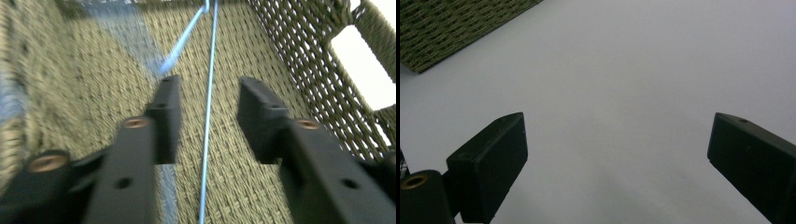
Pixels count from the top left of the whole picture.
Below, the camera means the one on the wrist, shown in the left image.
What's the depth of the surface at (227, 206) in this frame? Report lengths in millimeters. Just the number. 192
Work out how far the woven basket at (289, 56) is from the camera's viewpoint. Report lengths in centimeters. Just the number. 26.5
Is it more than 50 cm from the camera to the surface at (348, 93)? no
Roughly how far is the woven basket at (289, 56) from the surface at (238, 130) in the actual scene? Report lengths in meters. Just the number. 0.127
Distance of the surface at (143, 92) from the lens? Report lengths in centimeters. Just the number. 21.5
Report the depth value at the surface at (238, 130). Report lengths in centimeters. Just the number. 22.3
